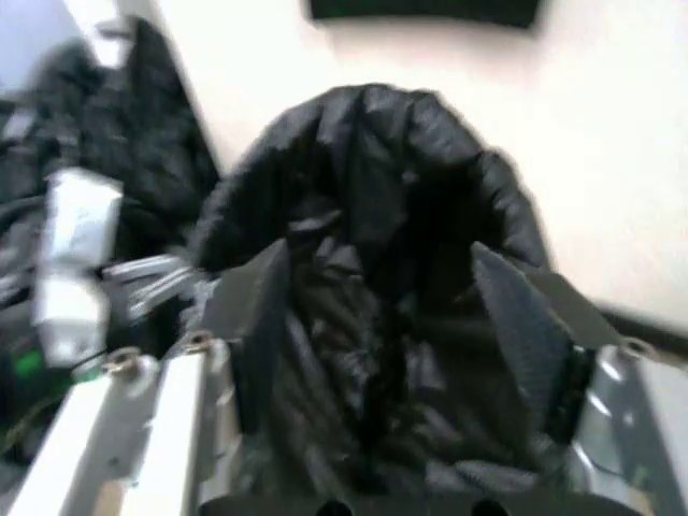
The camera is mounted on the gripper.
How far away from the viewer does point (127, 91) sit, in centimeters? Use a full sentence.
Point (127, 91) is at a depth of 79.6 centimeters.
